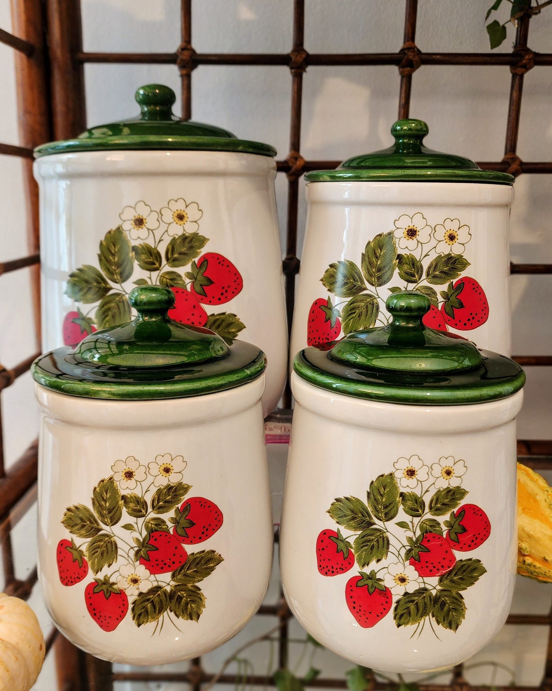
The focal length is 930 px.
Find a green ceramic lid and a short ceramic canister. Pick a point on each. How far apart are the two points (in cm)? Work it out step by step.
Green ceramic lid: at (154, 132), depth ≈ 53.3 cm
Short ceramic canister: at (402, 493), depth ≈ 45.1 cm
Difference across the image ≈ 23.5 cm
Depth difference = 53.3 - 45.1 = 8.2 cm
Straight-line distance = √(difference across the image² + depth difference²) = √(23.5² + 8.2²) = 24.9 cm
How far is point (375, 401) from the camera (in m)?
0.444
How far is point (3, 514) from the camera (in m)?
0.600
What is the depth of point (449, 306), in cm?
54.6
